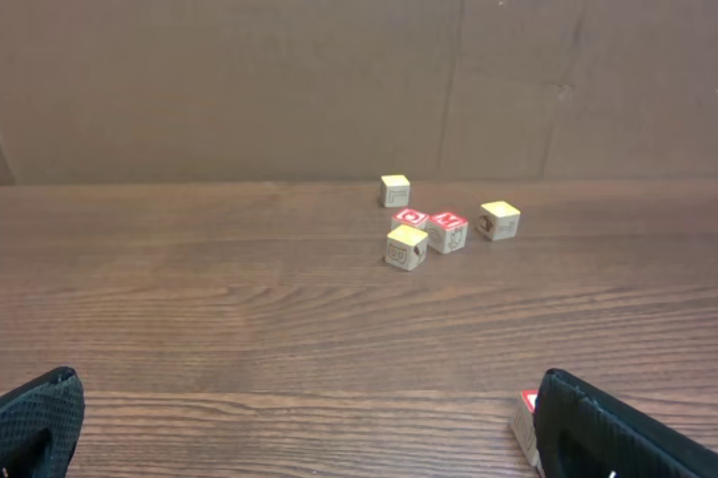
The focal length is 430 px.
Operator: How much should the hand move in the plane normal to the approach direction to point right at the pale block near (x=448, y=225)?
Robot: 146 mm to the right / 105 mm down
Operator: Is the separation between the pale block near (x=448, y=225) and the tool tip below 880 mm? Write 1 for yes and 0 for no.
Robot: 1
